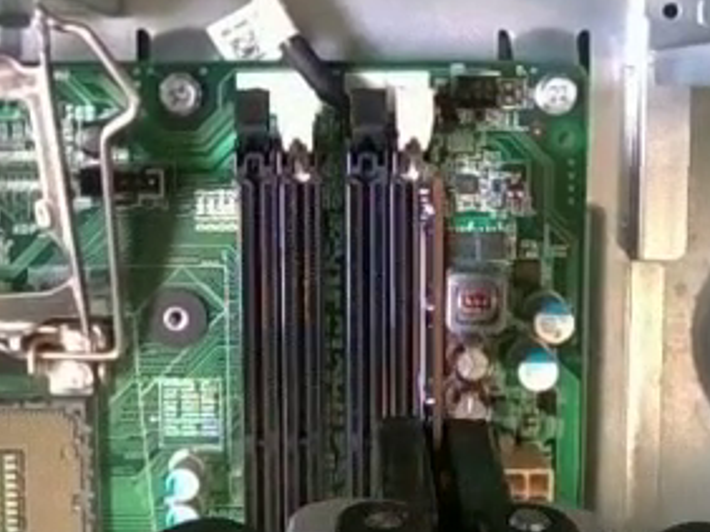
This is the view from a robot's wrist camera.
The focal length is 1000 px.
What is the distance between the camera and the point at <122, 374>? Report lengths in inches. The camera is 7.8 in from the point at <122, 374>.
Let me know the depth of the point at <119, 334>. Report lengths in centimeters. Roughly 19.2 cm from the viewpoint.
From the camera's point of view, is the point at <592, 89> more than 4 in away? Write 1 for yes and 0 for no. 1
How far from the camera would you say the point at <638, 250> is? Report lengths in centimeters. It's about 20.1 cm away.
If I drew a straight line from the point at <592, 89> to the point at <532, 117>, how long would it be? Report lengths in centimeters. approx 1.6 cm
